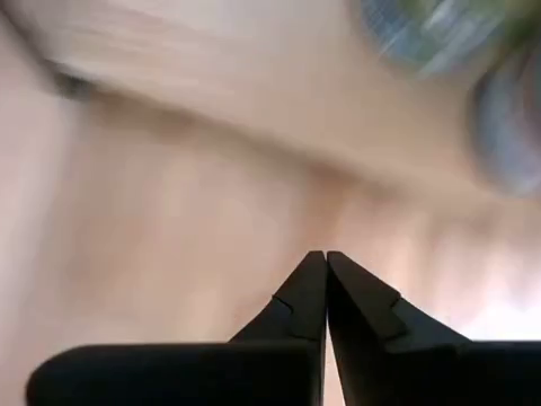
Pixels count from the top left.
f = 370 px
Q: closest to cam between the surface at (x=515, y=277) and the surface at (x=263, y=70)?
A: surface at (x=263, y=70)
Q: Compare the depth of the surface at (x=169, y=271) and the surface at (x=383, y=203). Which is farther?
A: surface at (x=383, y=203)
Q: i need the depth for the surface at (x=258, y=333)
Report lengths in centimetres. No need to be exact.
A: 6
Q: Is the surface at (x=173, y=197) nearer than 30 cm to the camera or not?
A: yes
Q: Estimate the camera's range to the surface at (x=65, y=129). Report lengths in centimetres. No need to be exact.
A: 19
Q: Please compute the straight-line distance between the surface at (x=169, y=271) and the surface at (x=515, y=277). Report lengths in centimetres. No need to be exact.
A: 26
